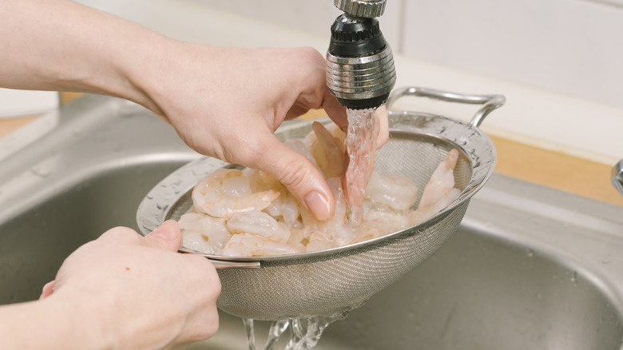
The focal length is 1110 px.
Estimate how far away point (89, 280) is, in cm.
56.4
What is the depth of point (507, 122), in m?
0.903
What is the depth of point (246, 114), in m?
0.689
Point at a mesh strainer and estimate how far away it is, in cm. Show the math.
Location: (351, 260)
Endpoints: (220, 276), (494, 152)
Apparent span = √((494 - 220)² + (276 - 152)²) = 301 px
Actual span ≈ 18.5 cm
Distance from the camera = focal length × actual span / apparent span = 1110 × 18.5 / 301 = 68.2 cm
